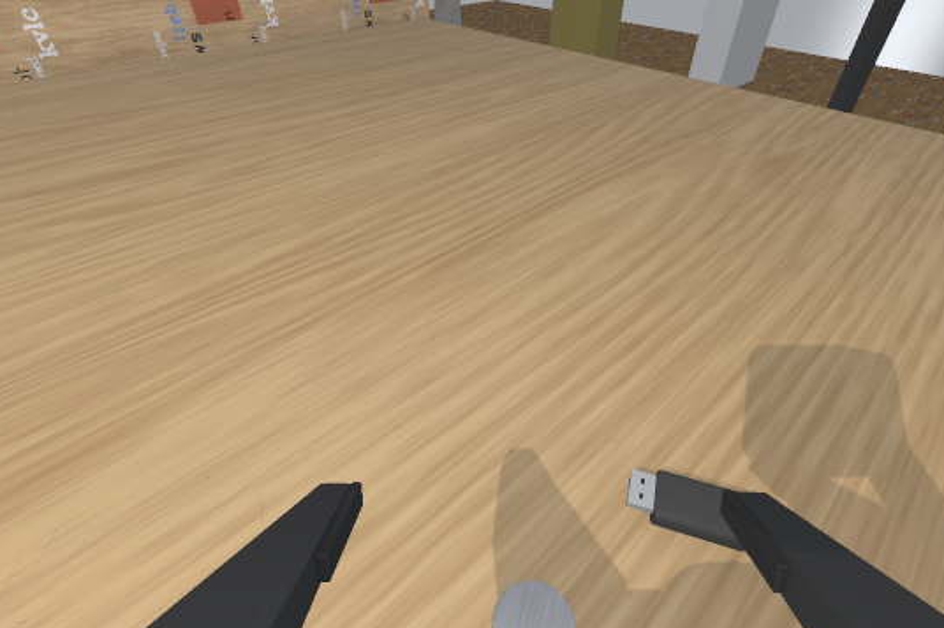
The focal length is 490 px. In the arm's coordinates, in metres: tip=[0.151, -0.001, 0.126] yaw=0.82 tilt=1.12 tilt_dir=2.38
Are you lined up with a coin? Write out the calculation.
Coin: at (532, 611)
Going straight down, the gripper lands at: (523, 607)
Gap right in the image ≈ 0.004 m
Gap up in the image ≈ -0.001 m
Image right, in the arm's axes = (cos(yaw), sin(yaw)) = (cos(0.82), sin(0.82)) = (0.682, 0.731)
Image up, in the arm's axes = (-sin(yaw), cos(yaw)) = (-0.731, 0.682)
Move = gap right × image right + gap up × image up = 0.004 × (0.682, 0.731) + (-0.001) × (-0.731, 0.682) = (0.003, 0.002) m
Target = tip + move = (0.151, -0.001) + (0.003, 0.002) = (0.154, 0.001) m
Length of the move = √(0.003² + 0.002²) = 0.004 m
Lined up (within 0.02 m)? 0.004 < 0.02, so yes
